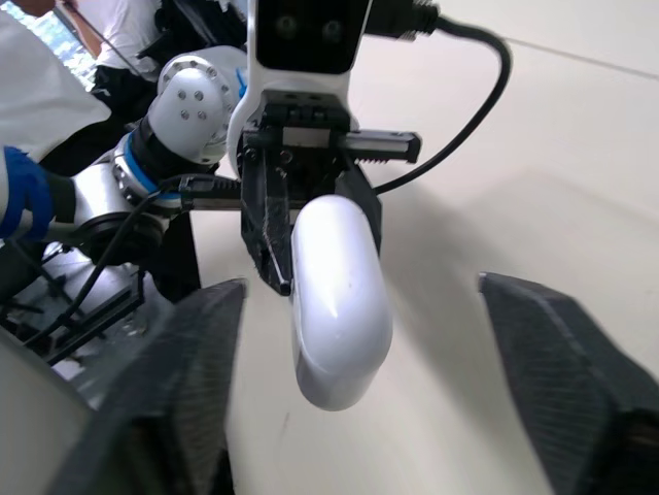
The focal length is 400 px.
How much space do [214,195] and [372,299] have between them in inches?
6.02

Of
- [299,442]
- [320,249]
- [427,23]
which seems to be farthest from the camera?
[299,442]

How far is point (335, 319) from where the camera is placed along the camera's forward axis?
0.083 meters

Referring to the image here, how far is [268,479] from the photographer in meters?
0.234

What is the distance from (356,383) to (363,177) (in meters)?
0.102

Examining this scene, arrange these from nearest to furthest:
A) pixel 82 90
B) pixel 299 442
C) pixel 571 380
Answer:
pixel 571 380 → pixel 299 442 → pixel 82 90

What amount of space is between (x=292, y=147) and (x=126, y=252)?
0.641 ft

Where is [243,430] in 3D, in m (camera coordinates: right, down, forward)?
(-0.058, 0.119, 0.265)

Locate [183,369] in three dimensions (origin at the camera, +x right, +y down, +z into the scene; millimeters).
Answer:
(-23, 19, 64)

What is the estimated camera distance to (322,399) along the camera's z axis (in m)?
0.092

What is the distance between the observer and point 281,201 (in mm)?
143

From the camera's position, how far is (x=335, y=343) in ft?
0.271

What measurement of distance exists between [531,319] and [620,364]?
0.70 inches

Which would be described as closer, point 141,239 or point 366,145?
point 366,145

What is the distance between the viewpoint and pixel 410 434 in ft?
0.686

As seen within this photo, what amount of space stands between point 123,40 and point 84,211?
99.0 cm

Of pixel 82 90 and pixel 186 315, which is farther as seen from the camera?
pixel 82 90

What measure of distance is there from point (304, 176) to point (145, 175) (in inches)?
6.88

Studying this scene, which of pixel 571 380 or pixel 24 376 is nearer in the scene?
pixel 571 380

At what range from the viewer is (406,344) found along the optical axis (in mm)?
246

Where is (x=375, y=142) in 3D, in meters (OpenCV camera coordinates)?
(0.020, -0.049, 0.187)

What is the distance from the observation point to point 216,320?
0.078 metres

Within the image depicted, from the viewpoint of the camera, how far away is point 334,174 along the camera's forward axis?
17.9cm
